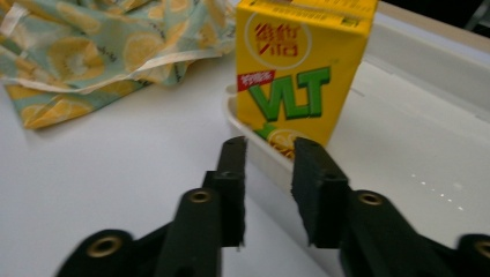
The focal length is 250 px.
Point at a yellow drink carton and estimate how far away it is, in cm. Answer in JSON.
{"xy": [302, 37], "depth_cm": 11.9}
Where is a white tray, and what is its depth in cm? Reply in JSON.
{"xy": [409, 147], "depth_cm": 20.4}
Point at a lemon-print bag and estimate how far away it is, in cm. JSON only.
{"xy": [87, 49], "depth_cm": 21.6}
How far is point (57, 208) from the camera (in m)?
0.171
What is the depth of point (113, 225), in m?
0.164
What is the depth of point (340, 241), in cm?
7.6
